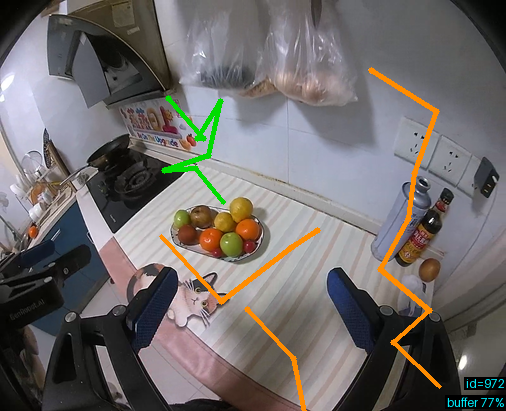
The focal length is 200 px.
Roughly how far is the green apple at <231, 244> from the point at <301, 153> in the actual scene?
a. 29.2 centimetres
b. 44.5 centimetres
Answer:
a
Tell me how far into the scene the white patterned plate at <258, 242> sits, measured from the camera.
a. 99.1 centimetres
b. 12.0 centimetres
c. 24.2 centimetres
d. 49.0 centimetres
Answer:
d
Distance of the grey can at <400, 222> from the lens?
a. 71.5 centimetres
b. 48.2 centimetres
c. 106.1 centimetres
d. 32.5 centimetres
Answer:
d
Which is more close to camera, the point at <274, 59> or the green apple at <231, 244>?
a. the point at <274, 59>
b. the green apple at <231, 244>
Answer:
a
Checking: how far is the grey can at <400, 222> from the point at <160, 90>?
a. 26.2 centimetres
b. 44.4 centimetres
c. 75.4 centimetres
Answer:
c
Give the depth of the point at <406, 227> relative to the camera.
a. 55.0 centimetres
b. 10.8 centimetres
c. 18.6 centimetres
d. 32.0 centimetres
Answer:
d
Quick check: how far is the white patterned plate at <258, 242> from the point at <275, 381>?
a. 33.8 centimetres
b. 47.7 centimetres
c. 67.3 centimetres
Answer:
a
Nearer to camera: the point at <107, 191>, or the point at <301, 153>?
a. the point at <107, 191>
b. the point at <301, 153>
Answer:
b
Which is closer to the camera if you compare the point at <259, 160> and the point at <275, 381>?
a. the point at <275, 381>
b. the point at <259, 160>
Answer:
a
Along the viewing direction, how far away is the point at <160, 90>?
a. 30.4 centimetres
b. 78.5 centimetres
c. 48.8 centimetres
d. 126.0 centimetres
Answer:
c
